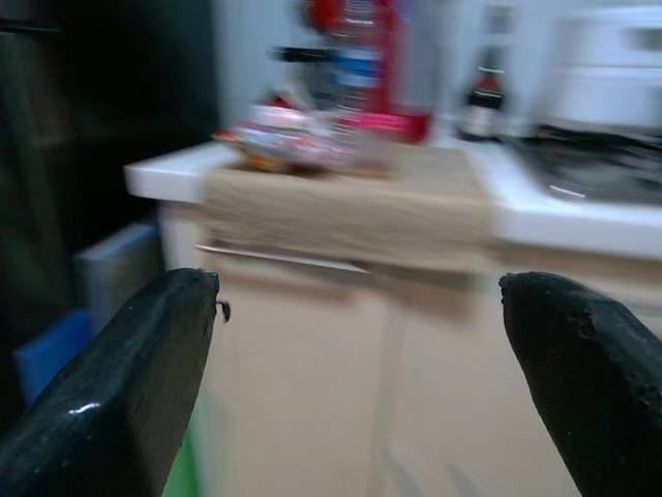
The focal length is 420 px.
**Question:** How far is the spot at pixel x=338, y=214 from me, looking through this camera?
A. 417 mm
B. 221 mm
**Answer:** A

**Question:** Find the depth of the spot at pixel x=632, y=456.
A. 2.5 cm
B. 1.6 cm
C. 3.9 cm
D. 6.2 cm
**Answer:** D

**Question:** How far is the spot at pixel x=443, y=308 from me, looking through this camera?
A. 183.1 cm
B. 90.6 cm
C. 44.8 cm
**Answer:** C

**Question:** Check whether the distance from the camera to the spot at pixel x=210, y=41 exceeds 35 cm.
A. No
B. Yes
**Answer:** B

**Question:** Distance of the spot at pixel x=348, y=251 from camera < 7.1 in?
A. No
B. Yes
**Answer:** A

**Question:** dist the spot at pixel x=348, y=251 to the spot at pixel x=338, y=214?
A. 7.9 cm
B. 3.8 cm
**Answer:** B

